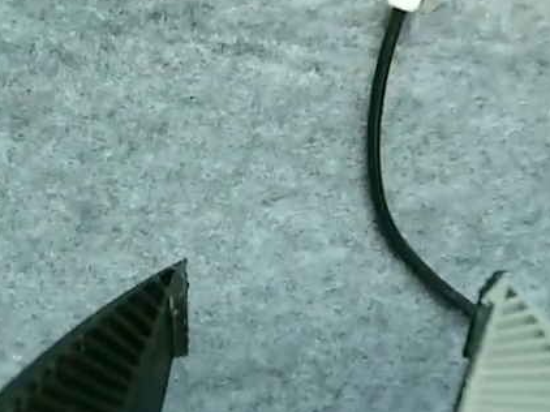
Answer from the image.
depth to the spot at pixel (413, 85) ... 0.147 meters.
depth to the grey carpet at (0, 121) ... 0.143 meters.
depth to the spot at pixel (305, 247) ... 0.155 meters.
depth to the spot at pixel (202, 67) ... 0.143 meters.
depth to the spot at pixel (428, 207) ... 0.154 meters.
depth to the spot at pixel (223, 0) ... 0.140 meters.
